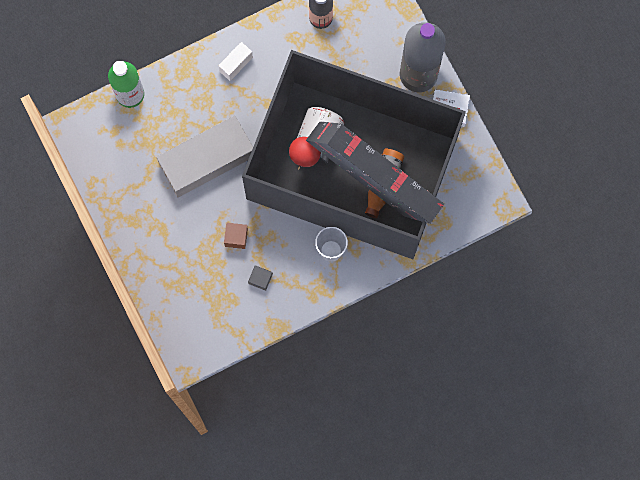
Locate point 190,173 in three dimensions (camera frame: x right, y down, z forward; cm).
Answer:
(-28.8, -14.8, 366.0)

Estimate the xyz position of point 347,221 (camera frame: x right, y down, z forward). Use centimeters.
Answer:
(5.9, -4.0, 355.0)

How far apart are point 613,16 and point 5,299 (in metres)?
1.93

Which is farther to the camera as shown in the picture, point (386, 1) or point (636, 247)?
point (636, 247)

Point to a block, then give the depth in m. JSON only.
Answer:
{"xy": [235, 61], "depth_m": 3.727}

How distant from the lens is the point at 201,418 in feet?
14.93

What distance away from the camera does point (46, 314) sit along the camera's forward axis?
181.42 inches

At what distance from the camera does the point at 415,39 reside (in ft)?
11.50

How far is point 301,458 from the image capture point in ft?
14.86

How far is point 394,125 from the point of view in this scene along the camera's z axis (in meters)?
3.74

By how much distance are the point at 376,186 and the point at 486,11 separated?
146.1cm

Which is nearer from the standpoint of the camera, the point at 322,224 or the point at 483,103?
the point at 322,224

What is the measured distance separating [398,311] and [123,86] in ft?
4.30

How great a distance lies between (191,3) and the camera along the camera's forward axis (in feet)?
15.72

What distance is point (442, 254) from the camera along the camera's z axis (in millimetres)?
3687

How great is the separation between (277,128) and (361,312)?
100.4 centimetres

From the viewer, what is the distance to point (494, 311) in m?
4.61
